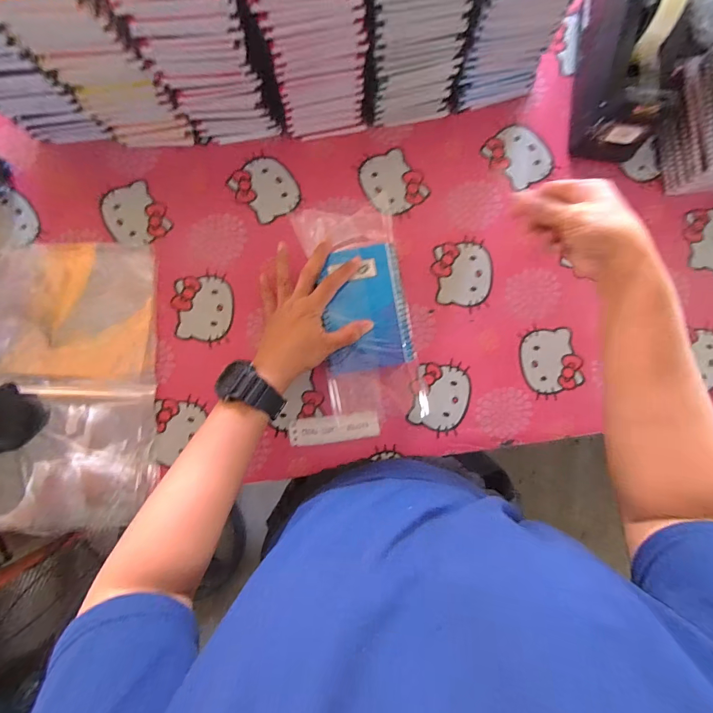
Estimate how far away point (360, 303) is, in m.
0.392
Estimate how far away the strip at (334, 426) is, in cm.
44.7
